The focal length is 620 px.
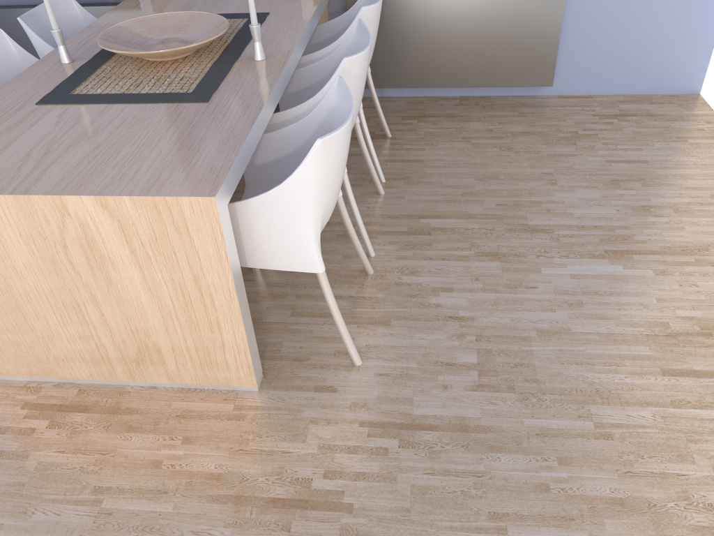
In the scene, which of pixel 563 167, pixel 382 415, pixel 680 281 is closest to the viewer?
pixel 382 415

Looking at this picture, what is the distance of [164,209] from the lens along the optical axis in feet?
5.12

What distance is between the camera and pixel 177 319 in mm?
1799

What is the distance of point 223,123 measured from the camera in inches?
73.3

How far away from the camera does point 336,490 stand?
5.48 ft

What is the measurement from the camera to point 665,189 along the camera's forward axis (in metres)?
2.77

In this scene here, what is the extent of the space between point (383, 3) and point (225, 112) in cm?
181

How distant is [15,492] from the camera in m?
1.72

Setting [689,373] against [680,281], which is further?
[680,281]

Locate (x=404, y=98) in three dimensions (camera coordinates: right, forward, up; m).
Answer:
(0.29, 3.73, 1.02)

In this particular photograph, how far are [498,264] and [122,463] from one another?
58.9 inches

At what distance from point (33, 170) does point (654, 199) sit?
2417 millimetres

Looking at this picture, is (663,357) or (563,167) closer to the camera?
(663,357)

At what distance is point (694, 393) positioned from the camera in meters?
1.87

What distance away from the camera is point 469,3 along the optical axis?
10.9 ft

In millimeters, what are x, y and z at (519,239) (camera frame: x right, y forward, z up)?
(668, 2536, 119)

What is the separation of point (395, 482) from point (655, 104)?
2.83m

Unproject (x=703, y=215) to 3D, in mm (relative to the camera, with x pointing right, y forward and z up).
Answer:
(1457, 2602, 222)

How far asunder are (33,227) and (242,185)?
4.65 feet

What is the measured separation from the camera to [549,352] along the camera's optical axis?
6.66ft

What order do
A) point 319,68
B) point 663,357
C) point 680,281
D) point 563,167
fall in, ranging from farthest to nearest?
point 563,167
point 319,68
point 680,281
point 663,357

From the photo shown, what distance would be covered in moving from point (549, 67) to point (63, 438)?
119 inches
